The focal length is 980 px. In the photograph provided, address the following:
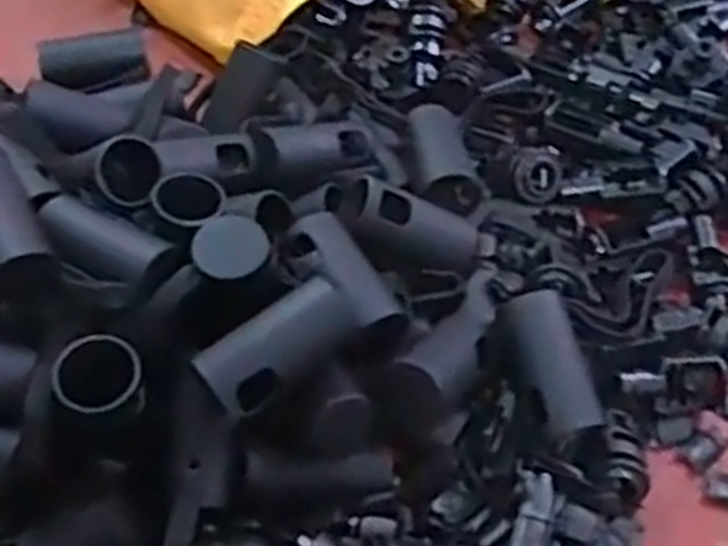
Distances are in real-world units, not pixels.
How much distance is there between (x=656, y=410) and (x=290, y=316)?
0.184 meters

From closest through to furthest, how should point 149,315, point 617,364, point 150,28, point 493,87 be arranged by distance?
point 149,315 < point 617,364 < point 493,87 < point 150,28

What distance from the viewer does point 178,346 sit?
393 mm

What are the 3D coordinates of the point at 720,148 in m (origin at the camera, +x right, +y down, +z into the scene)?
(0.196, -0.069, 0.538)

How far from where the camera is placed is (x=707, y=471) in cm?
44.9

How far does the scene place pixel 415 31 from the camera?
56.3 cm

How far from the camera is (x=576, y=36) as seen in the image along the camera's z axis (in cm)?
59.9

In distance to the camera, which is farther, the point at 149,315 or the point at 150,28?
the point at 150,28

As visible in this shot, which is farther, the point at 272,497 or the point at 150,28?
the point at 150,28

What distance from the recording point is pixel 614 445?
427mm

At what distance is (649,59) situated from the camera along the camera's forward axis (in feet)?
1.905

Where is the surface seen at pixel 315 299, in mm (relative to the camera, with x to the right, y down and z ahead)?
(-19, 10, 386)

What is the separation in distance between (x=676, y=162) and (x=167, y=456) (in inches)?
12.08

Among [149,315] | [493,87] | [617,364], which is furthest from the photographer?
[493,87]

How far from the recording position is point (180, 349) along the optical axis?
1.293 feet

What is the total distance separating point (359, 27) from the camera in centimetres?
58.4

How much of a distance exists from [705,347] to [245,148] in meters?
0.238

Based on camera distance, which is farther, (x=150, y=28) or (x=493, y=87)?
(x=150, y=28)

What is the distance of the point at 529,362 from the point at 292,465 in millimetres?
108

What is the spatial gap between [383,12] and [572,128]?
14.2cm

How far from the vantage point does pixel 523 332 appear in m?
0.424

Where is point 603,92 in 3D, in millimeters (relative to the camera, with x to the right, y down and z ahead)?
(137, -104, 557)

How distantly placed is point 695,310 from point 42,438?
11.70 inches
